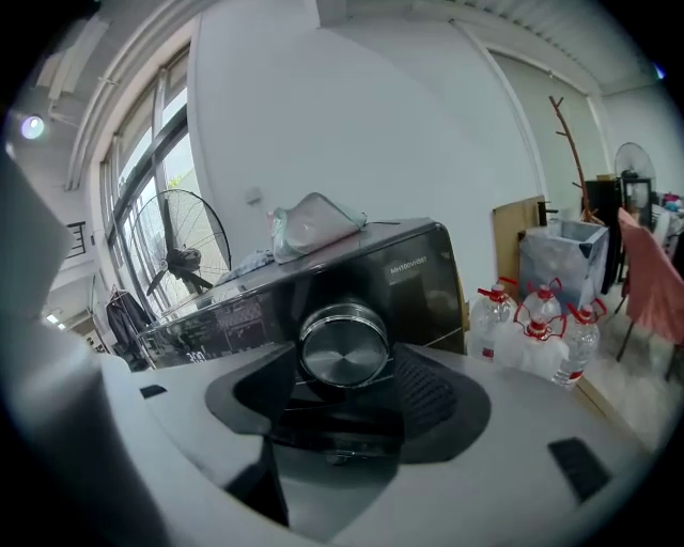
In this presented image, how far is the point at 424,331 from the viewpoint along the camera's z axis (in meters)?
0.103

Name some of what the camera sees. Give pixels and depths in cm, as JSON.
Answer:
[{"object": "washer", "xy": [410, 280], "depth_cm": 9.8}, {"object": "dial", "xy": [344, 345], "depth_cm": 8.8}]

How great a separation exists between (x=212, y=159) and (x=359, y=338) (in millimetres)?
1447

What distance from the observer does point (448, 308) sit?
101 mm

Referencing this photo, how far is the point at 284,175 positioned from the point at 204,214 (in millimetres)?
630

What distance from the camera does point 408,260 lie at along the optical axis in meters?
0.097

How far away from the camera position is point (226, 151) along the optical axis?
0.805 metres

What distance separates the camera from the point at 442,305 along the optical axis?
10.1 cm

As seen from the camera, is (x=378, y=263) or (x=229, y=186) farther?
(x=229, y=186)

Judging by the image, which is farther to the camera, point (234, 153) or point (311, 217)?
point (234, 153)

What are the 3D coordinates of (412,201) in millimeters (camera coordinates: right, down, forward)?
(412, -413, 885)

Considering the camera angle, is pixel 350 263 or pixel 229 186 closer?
pixel 350 263

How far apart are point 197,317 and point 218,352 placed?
3.3 centimetres

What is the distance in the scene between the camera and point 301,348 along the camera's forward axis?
3.50 inches

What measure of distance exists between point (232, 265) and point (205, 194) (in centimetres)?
56.4

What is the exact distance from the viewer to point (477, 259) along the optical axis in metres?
0.962

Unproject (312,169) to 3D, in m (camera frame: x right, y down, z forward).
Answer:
(-0.180, -0.591, 0.849)

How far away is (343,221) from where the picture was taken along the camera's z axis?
10.35 inches
